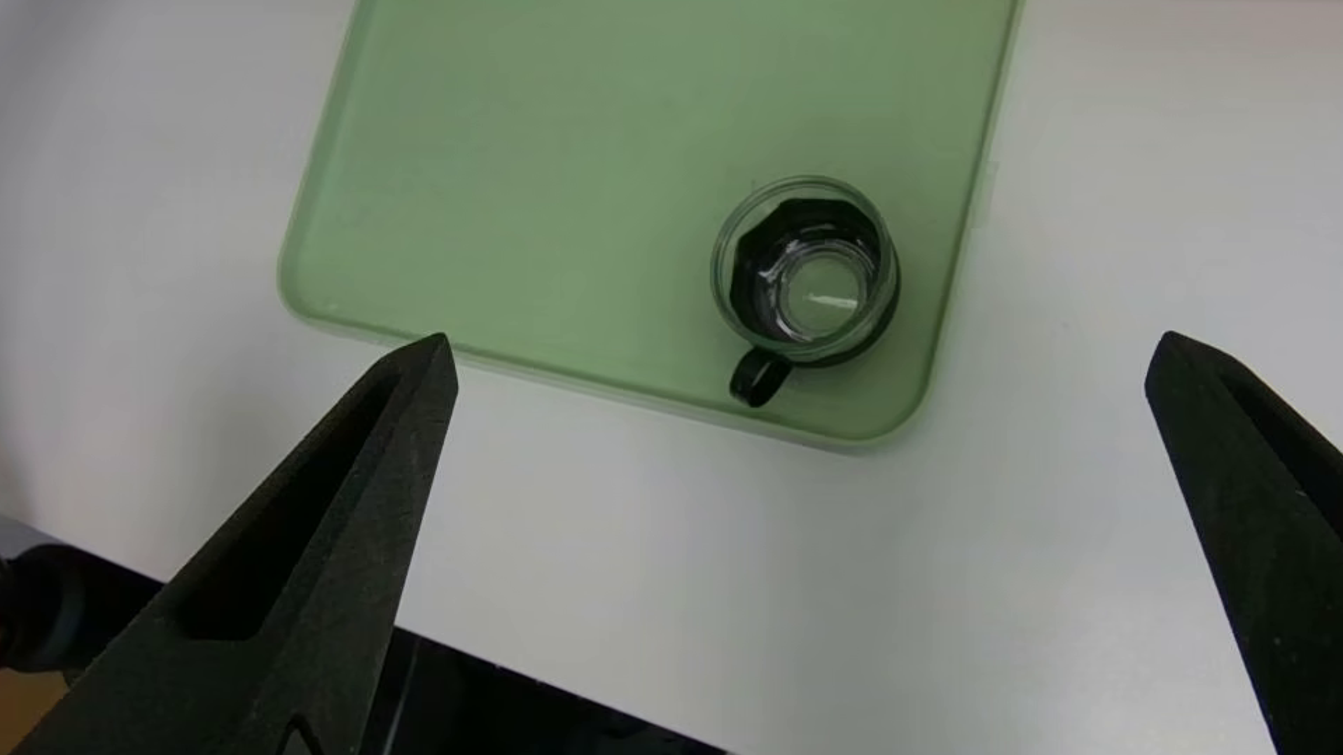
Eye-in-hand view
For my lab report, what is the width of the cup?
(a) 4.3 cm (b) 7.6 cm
(b) 7.6 cm
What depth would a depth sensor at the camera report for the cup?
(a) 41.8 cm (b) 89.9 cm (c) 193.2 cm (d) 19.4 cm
(a) 41.8 cm
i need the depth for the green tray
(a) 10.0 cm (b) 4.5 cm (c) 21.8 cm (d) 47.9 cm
(d) 47.9 cm
